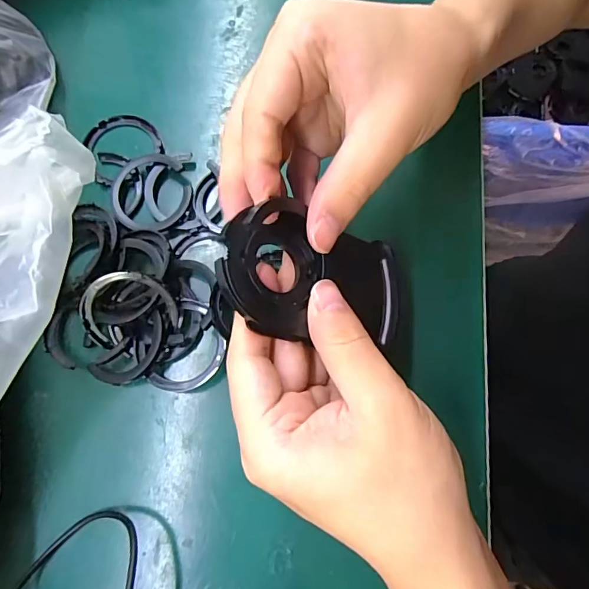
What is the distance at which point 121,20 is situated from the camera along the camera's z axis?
321mm

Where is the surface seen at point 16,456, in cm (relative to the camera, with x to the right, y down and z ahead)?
(-15.5, 9.0, 24.9)

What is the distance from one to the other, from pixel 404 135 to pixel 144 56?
0.23 m

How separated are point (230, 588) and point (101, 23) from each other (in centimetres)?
36.9

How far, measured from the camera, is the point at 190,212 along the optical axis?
0.898ft

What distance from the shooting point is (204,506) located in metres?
0.24

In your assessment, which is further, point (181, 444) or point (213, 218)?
point (213, 218)

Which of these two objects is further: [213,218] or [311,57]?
[213,218]

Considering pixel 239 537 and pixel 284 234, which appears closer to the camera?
pixel 284 234

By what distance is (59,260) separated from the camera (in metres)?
0.20

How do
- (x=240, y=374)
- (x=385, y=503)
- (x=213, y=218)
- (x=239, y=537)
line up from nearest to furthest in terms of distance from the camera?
(x=385, y=503) → (x=240, y=374) → (x=239, y=537) → (x=213, y=218)

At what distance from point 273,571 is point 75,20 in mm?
375

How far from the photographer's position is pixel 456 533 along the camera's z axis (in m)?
0.15

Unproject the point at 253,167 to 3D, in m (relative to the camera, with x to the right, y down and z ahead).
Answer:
(-0.016, -0.049, 0.172)

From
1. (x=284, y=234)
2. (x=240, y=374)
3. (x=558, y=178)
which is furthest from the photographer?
(x=558, y=178)

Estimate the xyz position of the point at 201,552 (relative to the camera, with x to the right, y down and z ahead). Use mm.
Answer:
(-48, 135, 231)

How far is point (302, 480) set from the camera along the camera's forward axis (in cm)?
15.4

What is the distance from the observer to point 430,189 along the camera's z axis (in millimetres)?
254

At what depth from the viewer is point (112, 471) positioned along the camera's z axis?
0.24m

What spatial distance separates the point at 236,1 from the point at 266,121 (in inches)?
8.39

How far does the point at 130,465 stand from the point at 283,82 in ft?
0.68

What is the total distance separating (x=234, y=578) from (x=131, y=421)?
98 millimetres

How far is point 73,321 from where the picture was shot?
0.26 m
